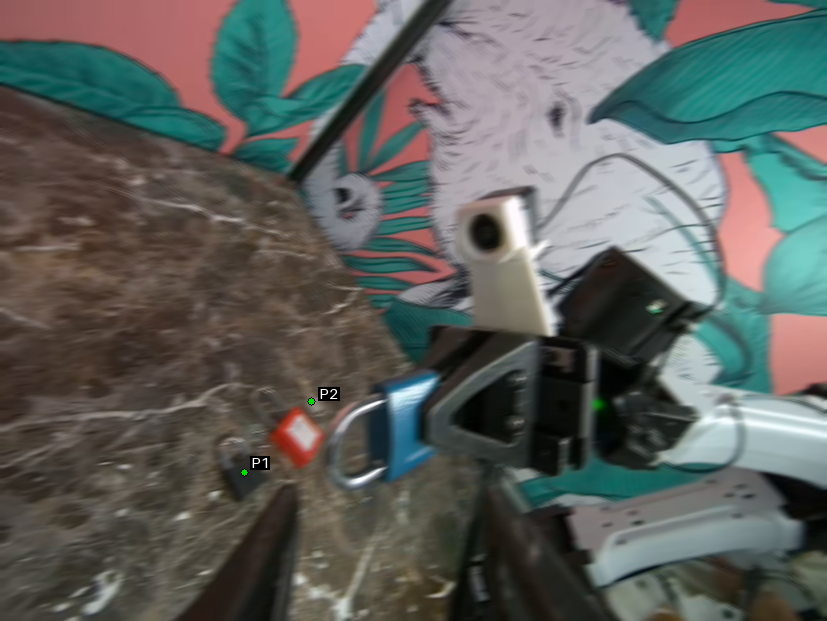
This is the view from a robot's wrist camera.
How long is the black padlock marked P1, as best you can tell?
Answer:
approx. 5.3 cm
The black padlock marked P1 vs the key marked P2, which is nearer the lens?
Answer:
the black padlock
